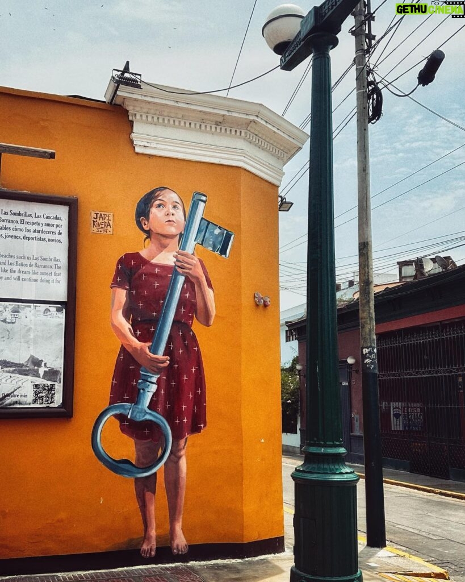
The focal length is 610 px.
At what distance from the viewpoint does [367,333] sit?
29.5 ft

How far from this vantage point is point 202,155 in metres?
7.39

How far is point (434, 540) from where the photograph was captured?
8.88 m

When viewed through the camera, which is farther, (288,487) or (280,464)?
(288,487)

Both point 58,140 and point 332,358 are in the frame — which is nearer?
point 332,358

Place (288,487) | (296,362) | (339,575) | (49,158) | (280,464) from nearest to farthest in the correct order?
(339,575), (49,158), (280,464), (288,487), (296,362)

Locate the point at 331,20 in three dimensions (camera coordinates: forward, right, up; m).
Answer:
(4.79, 0.78, 2.13)

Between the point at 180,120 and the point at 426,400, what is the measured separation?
40.5 ft

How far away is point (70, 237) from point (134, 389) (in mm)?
1807

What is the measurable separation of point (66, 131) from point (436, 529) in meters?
8.16

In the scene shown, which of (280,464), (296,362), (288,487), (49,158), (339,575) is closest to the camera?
(339,575)

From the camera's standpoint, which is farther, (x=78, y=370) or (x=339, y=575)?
(x=78, y=370)

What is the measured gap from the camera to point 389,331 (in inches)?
759

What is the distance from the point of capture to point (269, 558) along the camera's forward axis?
22.5 feet

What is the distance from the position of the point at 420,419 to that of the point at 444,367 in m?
2.45

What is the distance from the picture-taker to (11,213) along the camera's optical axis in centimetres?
649

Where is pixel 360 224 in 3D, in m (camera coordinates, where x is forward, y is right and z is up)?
(9.27, 1.95, 1.02)

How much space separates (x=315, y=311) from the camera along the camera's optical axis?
4523 mm

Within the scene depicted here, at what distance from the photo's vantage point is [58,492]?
6277 mm

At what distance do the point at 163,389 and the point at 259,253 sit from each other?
6.89ft

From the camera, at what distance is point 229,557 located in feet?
22.2

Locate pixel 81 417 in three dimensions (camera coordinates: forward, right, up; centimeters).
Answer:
(647, -161, -135)

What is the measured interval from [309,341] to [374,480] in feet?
15.3
